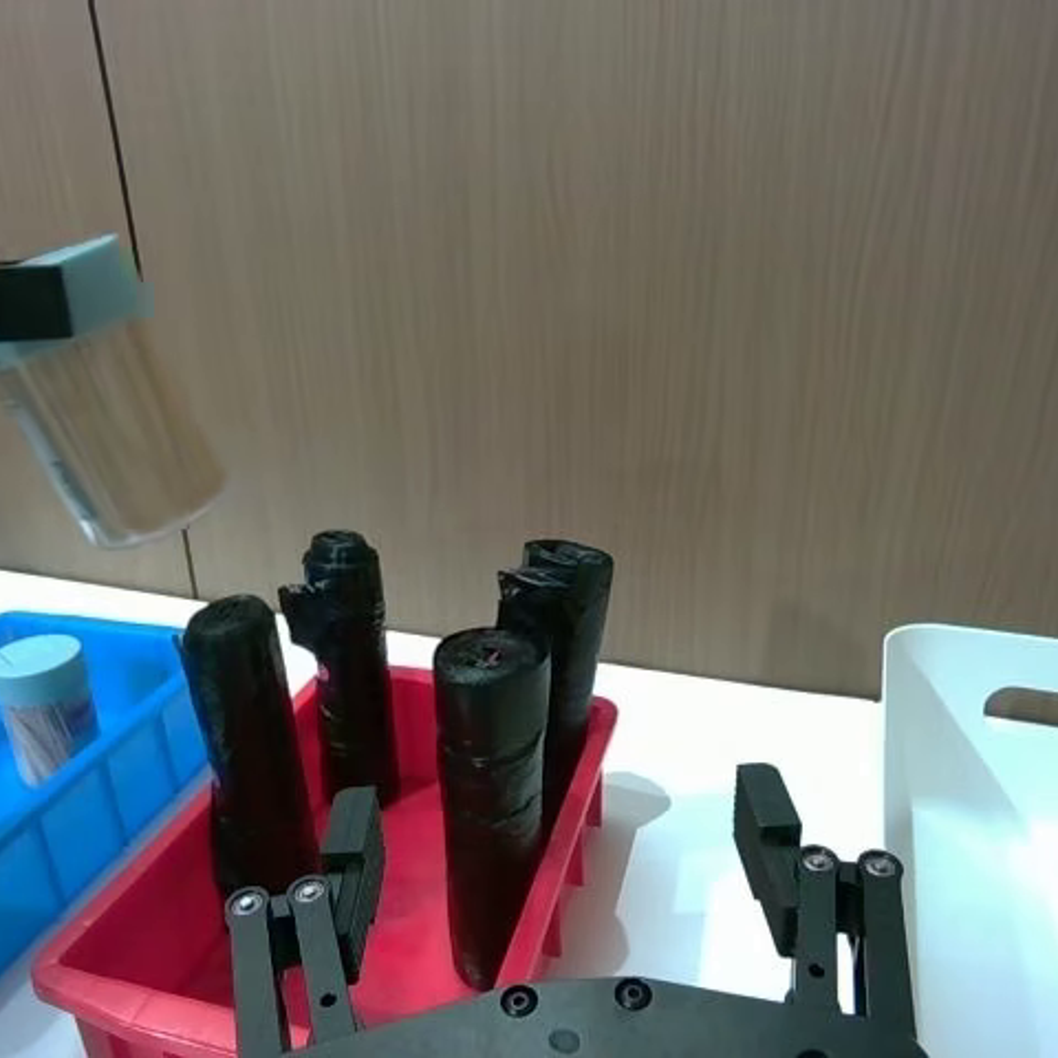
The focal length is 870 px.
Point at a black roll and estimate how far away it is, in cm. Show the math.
Location: (490, 671)
Edge pixels: (444, 808), (541, 808)
Apparent span = 541 - 444 = 97 px
Actual span ≈ 3.9 cm
Depth = focal length × actual span / apparent span = 870 × 3.9 / 97 = 35.0 cm
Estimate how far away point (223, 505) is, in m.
0.723
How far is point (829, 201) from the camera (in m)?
0.506
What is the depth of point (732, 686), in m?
0.628
